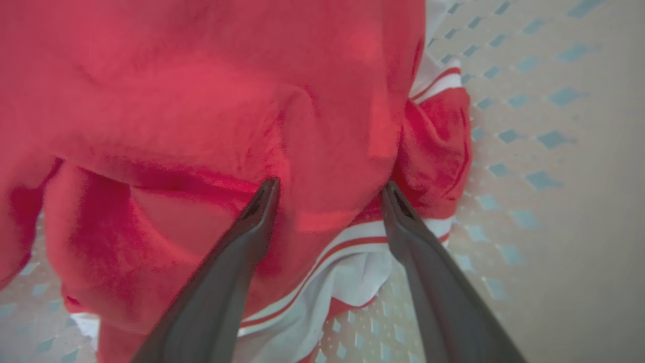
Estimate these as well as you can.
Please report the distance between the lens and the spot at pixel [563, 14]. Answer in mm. 77 millimetres.
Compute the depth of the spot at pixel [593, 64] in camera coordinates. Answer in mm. 68 millimetres.
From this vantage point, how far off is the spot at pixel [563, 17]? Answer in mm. 77 millimetres.
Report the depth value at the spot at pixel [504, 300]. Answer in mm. 86 millimetres.
